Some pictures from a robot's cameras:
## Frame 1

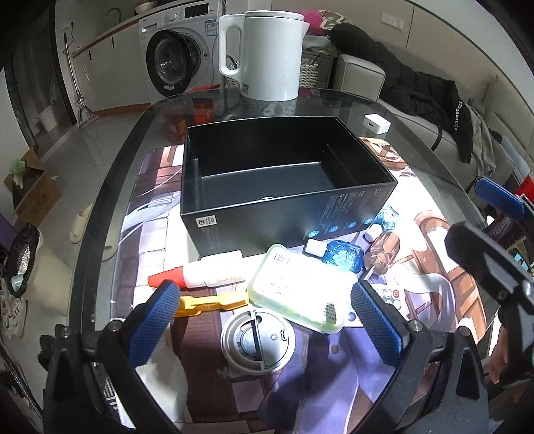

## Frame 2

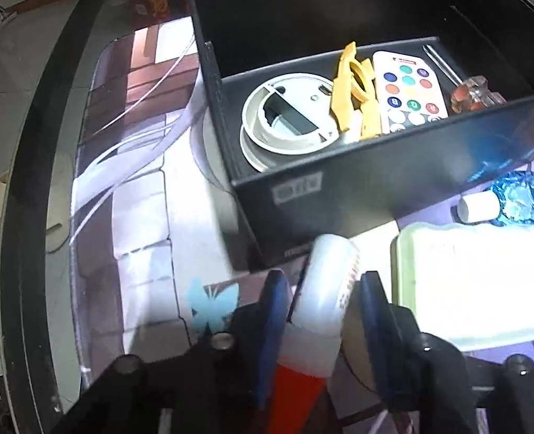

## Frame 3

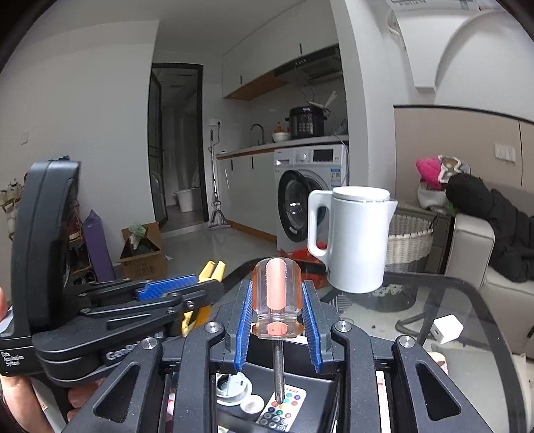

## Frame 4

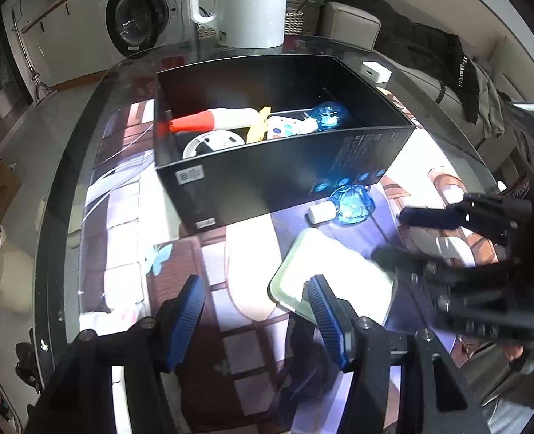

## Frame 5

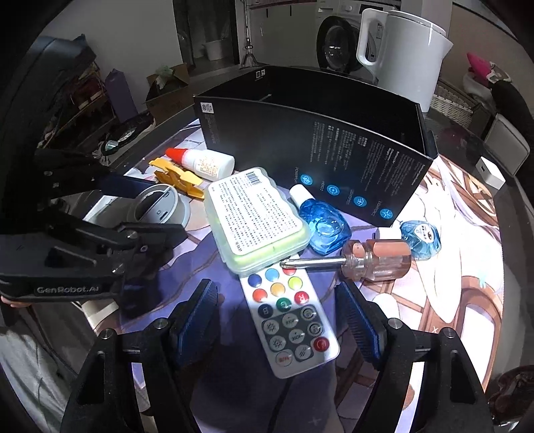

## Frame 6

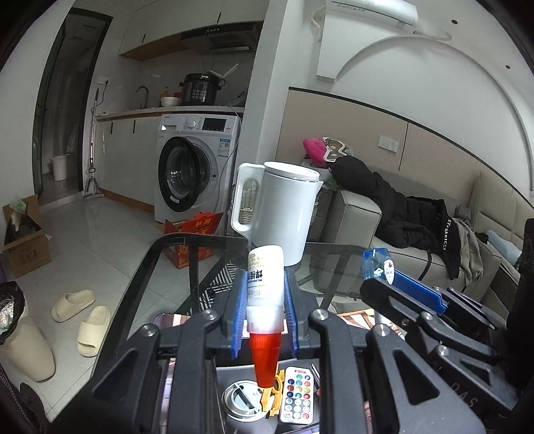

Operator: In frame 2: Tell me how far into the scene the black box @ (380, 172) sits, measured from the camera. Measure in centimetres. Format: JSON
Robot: {"answer_cm": 8.4}
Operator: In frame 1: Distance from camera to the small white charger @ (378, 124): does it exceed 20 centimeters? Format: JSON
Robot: {"answer": true}
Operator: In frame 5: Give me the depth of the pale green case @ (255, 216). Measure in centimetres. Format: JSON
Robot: {"answer_cm": 12.8}
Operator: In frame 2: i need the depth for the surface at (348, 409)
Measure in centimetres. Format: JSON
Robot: {"answer_cm": 10.9}
